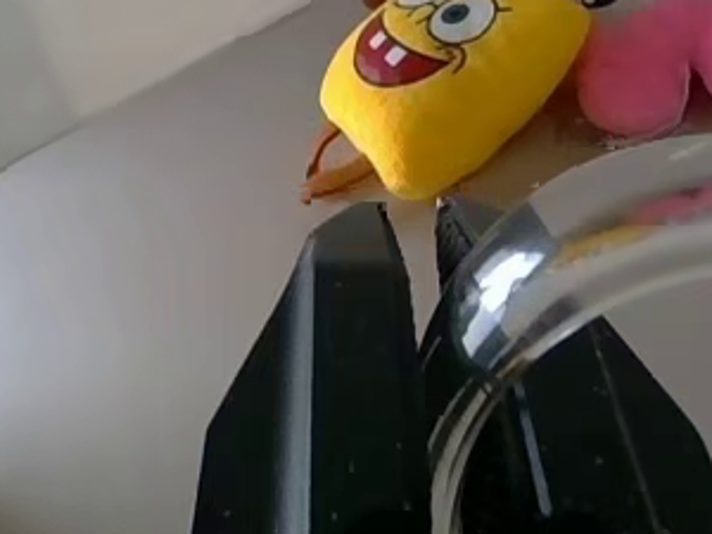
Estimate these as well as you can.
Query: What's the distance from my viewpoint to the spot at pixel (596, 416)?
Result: The depth is 2.7 in.
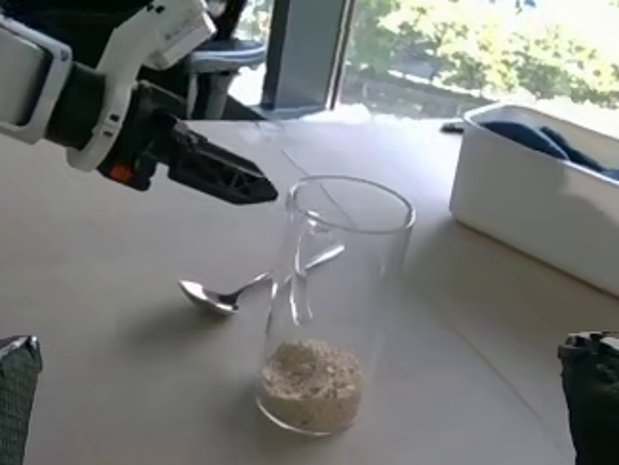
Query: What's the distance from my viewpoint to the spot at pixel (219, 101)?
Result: The depth is 47.3 in.
